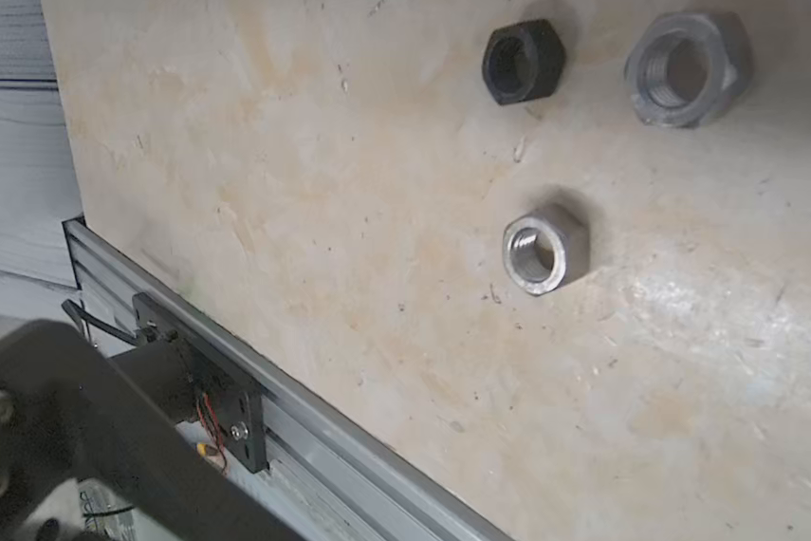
Q1. Which way could the silver nut at (692,53) slide in the image and risk hitting the black nut at (522,65), right or left?
A1. left

Q2. Which direction should a lid resting on the black nut at (522,65) be shifted in the image to cover the silver nut at (692,53) instead, left or right?
A2. right

